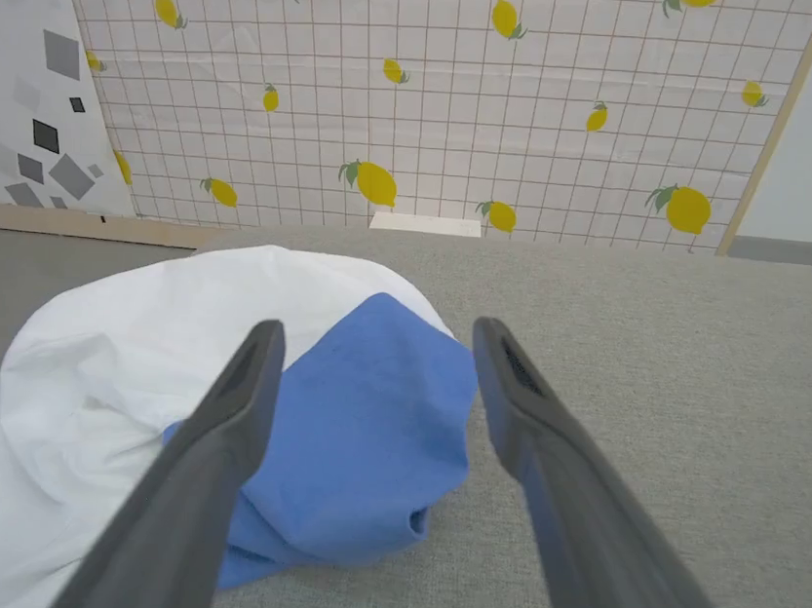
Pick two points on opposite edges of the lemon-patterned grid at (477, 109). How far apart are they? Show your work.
True size ≈ 125.3 cm
Edges: (102, 109), (779, 109)
Size in the image = 779 − 102 = 677 px
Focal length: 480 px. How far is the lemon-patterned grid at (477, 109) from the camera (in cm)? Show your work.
Distance = focal length × true size ÷ size in the image = 480 × 125.3 ÷ 677 = 88.8 cm
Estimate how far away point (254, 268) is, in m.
0.288
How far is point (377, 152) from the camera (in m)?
0.941
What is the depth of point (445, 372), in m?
0.221
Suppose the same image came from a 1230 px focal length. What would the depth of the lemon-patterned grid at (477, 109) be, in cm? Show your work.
Distance = focal length × true size ÷ size in the image = 1230 × 125.3 ÷ 677 = 227.6 cm
